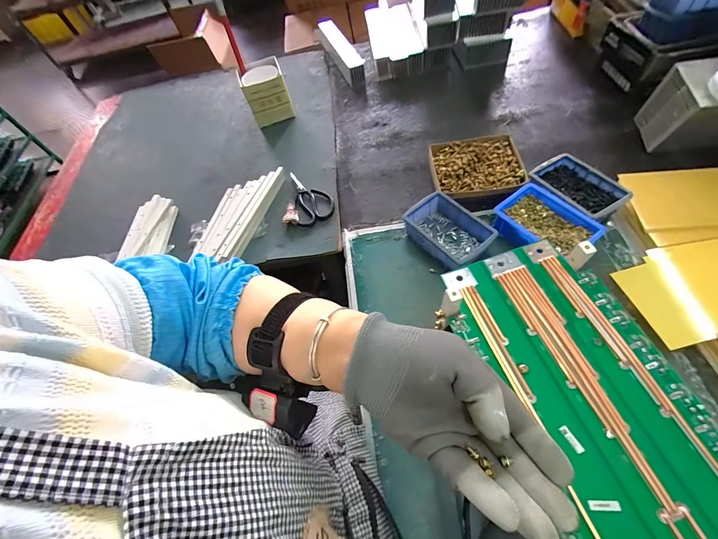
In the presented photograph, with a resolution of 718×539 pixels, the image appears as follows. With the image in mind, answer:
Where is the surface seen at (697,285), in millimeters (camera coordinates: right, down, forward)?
(505, 24, 471)

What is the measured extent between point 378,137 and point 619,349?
0.681 meters

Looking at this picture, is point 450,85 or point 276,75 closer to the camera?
point 276,75

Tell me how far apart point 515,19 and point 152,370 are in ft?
4.303

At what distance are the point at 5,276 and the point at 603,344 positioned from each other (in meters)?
0.411

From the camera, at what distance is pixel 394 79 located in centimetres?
91.6

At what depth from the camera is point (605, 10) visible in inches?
31.35

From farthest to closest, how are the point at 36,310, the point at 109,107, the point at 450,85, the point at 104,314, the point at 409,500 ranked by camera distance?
1. the point at 109,107
2. the point at 450,85
3. the point at 409,500
4. the point at 104,314
5. the point at 36,310

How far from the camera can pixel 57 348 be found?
0.551 ft

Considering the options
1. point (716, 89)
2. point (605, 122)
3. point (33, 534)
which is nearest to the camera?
point (33, 534)

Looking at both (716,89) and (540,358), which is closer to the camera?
(540,358)

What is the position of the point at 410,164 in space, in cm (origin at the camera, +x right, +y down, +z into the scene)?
(11.8, -24.1, 72.5)

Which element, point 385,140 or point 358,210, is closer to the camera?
point 358,210

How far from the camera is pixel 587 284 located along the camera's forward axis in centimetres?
28.6

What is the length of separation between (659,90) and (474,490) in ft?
2.733

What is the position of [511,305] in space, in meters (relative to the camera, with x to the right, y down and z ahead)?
(0.138, 0.033, 0.287)

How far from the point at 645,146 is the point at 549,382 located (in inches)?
26.13

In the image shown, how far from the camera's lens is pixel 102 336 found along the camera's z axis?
0.196m

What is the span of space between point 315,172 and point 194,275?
50.2 centimetres

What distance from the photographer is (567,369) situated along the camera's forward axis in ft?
0.828

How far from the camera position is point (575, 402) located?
24.0 centimetres

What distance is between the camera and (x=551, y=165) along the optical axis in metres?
0.604

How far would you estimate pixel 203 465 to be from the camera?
0.565ft
